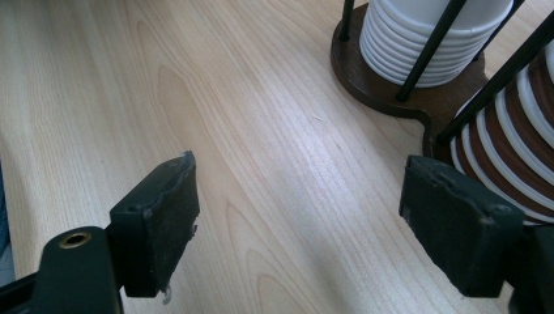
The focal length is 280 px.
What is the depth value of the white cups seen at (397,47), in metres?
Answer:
Approx. 0.168 metres.
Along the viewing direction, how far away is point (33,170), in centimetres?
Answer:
Approx. 19.0 centimetres.
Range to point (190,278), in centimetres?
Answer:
Approx. 15.8 centimetres.
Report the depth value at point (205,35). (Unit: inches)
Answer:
Approx. 9.2 inches.
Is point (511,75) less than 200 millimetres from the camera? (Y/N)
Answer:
Y.
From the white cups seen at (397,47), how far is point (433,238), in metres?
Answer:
Approx. 0.127 metres.
